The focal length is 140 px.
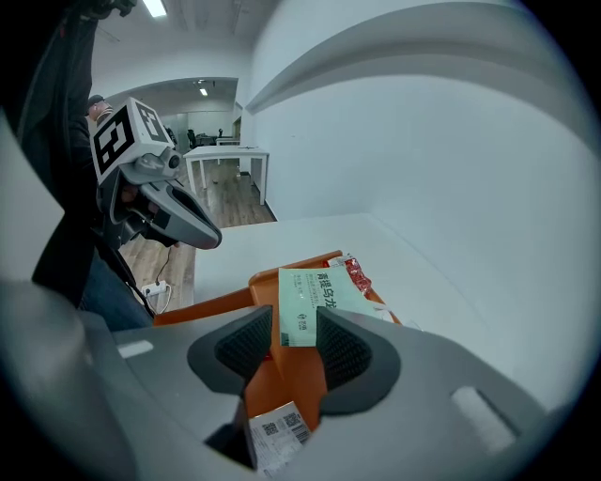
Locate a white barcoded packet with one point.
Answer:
[277, 437]

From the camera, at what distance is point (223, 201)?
2.091m

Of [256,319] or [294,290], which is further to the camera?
[294,290]

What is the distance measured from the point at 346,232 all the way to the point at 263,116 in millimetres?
2347

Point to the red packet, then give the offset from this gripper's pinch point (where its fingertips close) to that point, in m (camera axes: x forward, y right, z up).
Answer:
[360,274], offset (0.062, 0.087, 0.005)

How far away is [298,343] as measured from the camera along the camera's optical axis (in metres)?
0.102

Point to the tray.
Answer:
[295,380]

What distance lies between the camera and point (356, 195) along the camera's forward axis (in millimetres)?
620

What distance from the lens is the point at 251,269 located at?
0.834ft

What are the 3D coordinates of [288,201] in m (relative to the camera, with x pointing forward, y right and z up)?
(1.333, -0.080, 0.342)

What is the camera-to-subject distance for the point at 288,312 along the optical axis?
0.405ft

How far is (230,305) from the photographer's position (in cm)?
15.6

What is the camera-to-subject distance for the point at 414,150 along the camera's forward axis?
1.139ft

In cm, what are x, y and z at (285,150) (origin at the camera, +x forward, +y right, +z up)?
(124.2, -11.6, 83.3)

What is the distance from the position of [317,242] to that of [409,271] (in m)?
0.264

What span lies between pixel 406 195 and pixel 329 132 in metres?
0.564

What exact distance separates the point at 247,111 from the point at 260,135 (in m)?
1.226

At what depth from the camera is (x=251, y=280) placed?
15.6 centimetres

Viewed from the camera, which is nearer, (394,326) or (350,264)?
(394,326)

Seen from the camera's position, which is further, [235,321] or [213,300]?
[213,300]
